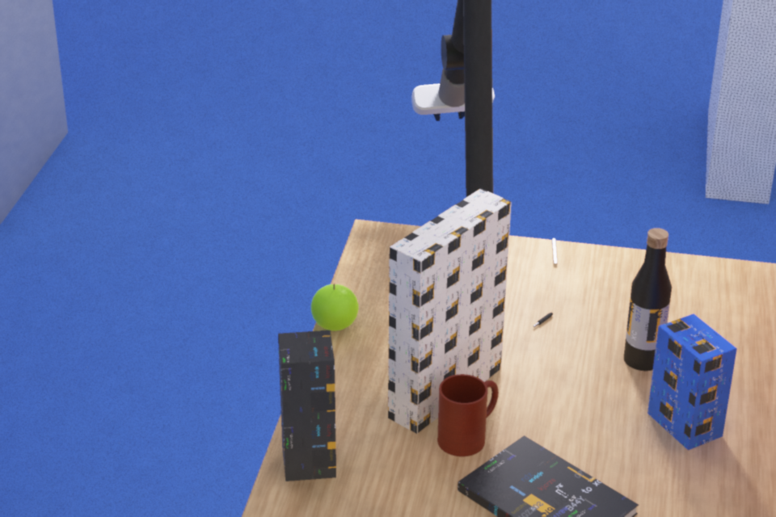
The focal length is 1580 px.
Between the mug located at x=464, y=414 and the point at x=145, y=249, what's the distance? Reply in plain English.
Estimated: 2.30 m.
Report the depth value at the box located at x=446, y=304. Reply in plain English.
Close to 2.21 m.
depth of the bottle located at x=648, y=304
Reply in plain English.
Close to 2.34 m.
